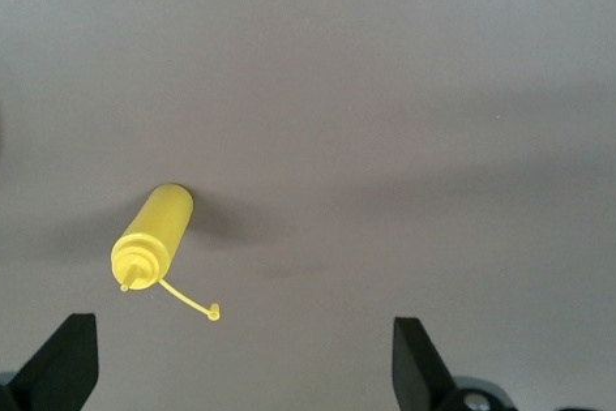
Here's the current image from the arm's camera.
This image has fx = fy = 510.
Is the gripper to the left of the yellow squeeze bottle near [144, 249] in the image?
nope

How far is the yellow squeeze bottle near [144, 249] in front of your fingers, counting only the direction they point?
about 23.5cm

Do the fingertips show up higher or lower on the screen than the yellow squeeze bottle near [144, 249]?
lower

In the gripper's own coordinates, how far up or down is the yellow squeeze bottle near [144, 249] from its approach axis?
down 5.2cm

